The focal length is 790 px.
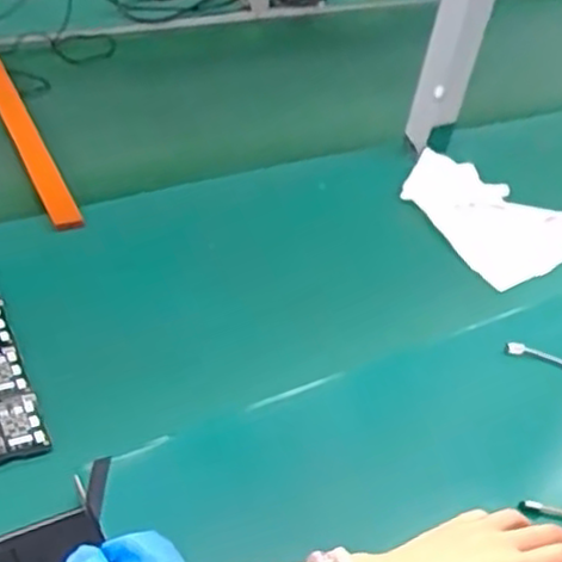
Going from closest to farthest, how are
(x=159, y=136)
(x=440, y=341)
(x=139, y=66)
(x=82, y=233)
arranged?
1. (x=440, y=341)
2. (x=82, y=233)
3. (x=159, y=136)
4. (x=139, y=66)

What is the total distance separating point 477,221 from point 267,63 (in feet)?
1.53

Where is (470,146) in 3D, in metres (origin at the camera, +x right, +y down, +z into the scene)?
(0.238, -0.166, 1.019)

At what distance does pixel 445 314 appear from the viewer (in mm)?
766

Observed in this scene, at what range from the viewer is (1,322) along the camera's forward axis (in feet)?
2.25

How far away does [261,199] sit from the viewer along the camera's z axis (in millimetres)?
892

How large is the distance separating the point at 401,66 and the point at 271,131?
0.26 meters

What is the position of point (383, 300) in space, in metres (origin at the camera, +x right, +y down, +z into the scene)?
(0.102, 0.020, 0.787)

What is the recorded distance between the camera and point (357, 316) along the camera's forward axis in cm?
76.8

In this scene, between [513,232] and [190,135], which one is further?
[190,135]

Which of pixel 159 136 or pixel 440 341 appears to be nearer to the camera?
pixel 440 341

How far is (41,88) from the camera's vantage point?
1.03 metres

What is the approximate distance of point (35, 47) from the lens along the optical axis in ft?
3.56

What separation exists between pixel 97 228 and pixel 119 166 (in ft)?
0.35

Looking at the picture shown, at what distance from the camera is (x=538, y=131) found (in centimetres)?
108.7

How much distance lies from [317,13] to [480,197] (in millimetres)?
541

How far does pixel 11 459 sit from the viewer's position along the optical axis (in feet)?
1.90

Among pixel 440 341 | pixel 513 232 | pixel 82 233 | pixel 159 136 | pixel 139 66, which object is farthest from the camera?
pixel 139 66

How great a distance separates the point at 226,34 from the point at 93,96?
270 millimetres

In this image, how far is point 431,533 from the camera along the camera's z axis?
51.1cm

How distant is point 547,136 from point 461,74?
0.703 feet

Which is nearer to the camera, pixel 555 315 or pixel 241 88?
pixel 555 315

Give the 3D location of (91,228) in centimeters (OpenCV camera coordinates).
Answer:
(-19.5, -5.2, 81.7)
